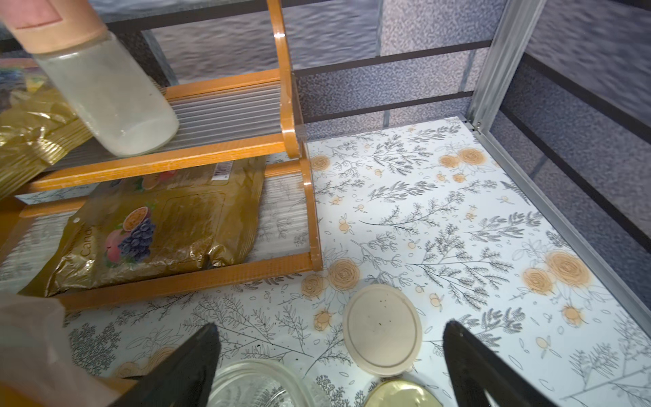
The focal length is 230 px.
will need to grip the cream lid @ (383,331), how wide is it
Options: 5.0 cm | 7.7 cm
7.7 cm
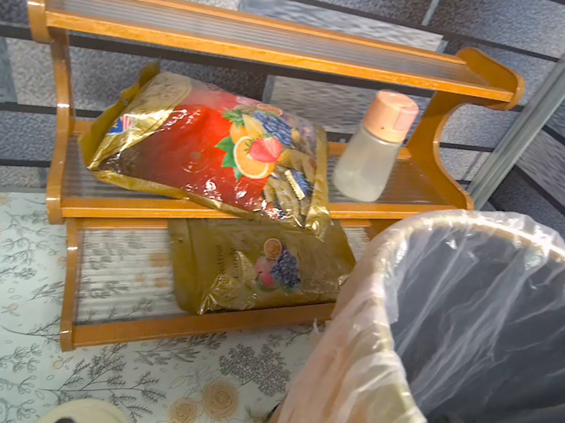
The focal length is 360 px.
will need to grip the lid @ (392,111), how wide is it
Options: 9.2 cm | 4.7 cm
4.7 cm
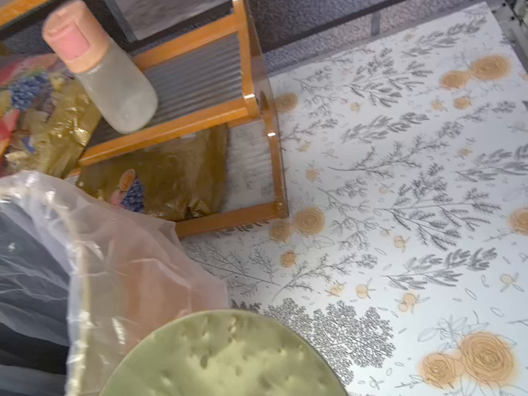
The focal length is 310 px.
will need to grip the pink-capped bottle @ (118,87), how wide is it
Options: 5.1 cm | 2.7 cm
5.1 cm
